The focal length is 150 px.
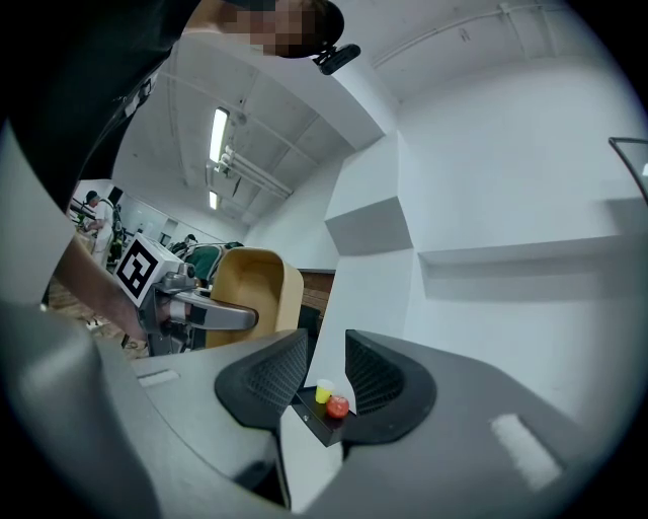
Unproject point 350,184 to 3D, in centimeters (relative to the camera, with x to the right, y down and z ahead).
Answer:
(12.4, -36.8, 72.8)

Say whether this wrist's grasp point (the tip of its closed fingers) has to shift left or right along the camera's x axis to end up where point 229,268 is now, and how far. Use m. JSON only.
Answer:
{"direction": "left", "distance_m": 0.118}

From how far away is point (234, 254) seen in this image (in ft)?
0.570

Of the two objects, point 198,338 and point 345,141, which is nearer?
point 198,338

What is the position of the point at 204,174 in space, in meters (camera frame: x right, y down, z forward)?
(-2.989, -2.021, 2.880)

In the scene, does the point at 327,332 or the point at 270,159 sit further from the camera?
the point at 270,159

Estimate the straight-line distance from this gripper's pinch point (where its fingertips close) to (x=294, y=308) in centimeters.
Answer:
5.8

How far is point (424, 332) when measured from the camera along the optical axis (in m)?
0.511

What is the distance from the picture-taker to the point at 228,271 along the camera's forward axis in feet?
0.581

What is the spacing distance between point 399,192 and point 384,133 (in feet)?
1.667

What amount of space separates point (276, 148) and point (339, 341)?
2.763 metres

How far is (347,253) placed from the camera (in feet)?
2.544

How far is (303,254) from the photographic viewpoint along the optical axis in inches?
49.84

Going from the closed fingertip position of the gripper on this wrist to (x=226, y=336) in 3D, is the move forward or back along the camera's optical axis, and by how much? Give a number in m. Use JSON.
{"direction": "forward", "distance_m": 0.063}

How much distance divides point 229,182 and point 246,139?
1.265 m

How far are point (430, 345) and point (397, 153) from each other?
80.1 cm

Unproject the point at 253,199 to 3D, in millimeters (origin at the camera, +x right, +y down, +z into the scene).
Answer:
(-1855, -1489, 3553)

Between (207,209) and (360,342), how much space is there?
20.711 ft

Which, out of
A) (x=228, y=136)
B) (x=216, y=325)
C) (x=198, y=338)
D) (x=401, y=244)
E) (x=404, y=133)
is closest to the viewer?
(x=216, y=325)

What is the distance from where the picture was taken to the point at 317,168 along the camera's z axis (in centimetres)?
203.1

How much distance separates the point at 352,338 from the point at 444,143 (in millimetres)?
1018

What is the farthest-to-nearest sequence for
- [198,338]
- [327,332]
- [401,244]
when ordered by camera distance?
1. [327,332]
2. [401,244]
3. [198,338]

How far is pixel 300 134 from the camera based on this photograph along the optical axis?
68.04 inches

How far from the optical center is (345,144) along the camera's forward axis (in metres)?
1.672

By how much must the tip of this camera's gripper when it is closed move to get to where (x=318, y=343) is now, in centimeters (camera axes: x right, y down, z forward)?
(-3.2, 36.9, 58.9)

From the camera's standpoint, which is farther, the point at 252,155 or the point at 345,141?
the point at 252,155

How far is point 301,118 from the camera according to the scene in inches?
61.01
